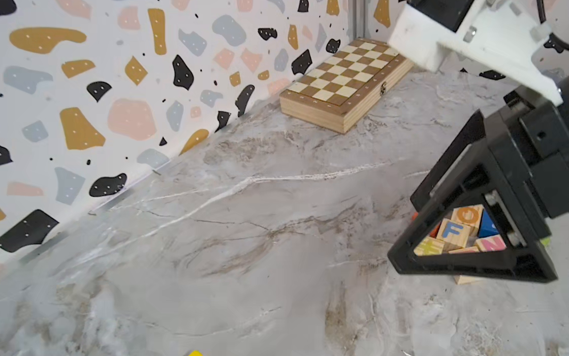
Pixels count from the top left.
Q1. Is the separation between the spot at (38, 105) and the camera under 200 millimetres? True or false?
A1. false

Q2. I'd like the distance from the camera to the spot at (29, 308).
A2. 369 millimetres from the camera.

Q3. Would you say the spot at (277, 124) or the spot at (383, 168) is farther from the camera?
A3. Farther: the spot at (277, 124)

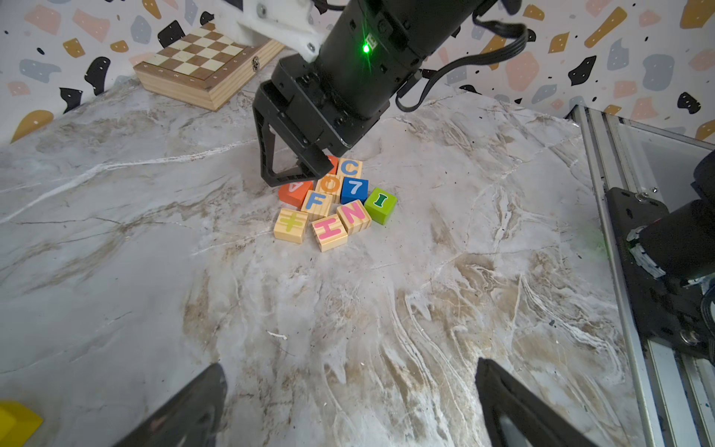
Q4. Is the separation between the spot at (180, 87) and the camera under 200 millimetres? True or false?
A4. false

Q5. I'd like the distance from the camera to the spot at (562, 427).
A5. 63 millimetres from the camera.

Q6. Would you say the spot at (259, 95) or the spot at (58, 170) is farther from the camera?
A6. Farther: the spot at (58, 170)

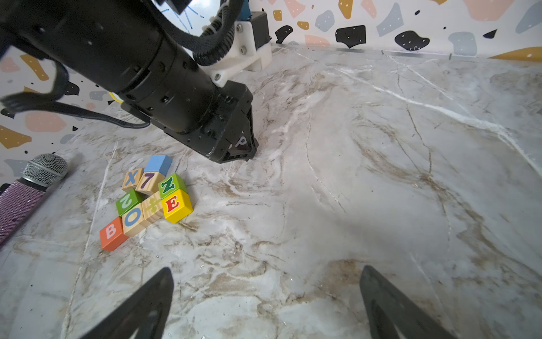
Q7. Is the separation between the spot at (54, 292) and the camera under 100 millimetres? True or false?
A7. false

Q8. I'd like the distance from the camera to the spot at (170, 46).
A8. 123 millimetres from the camera.

Q9. Would you say the spot at (417, 311) or the spot at (471, 171) is farther from the camera?
A9. Farther: the spot at (471, 171)

